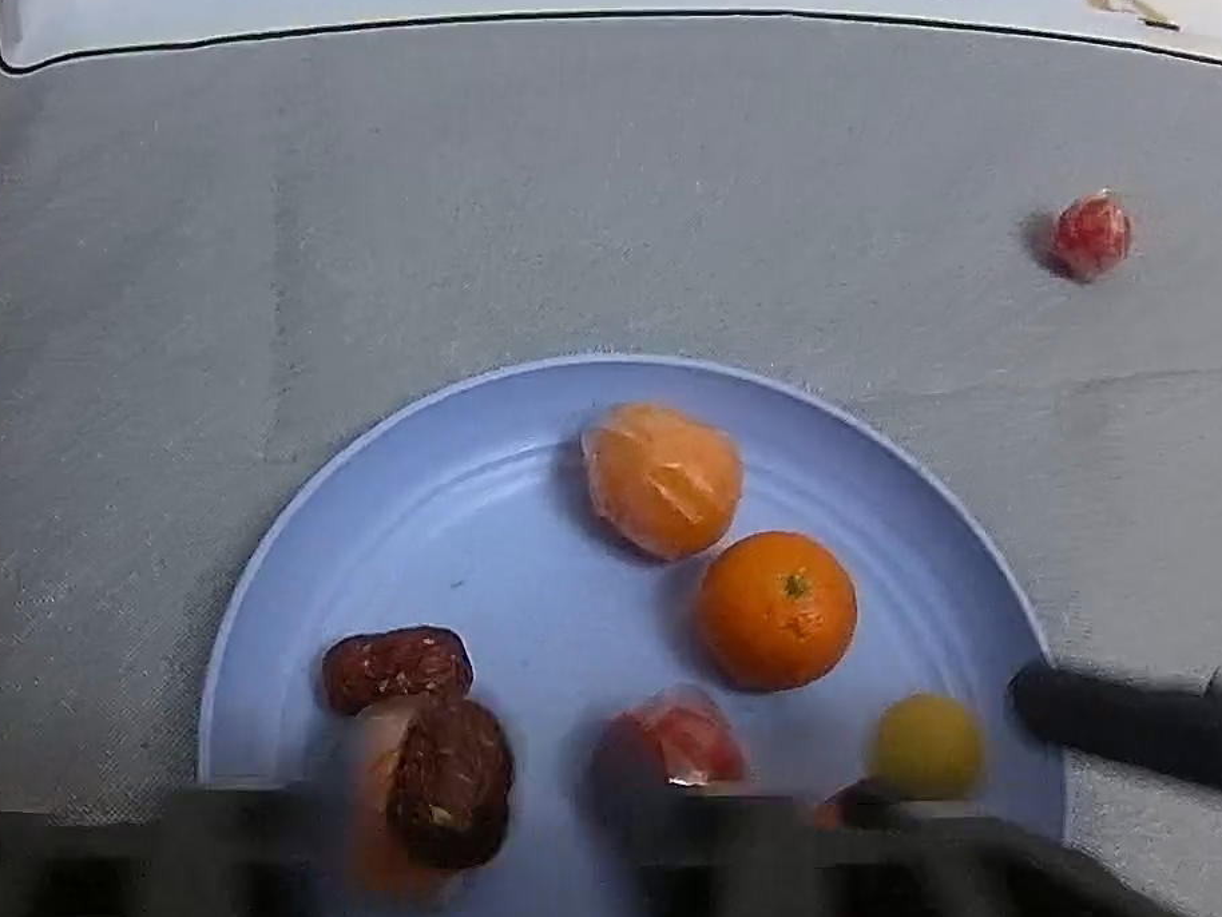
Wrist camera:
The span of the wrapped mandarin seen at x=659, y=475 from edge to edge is 0.04m.
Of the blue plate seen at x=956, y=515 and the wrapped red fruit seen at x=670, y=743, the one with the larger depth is the blue plate.
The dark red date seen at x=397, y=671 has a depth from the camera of 0.21m.
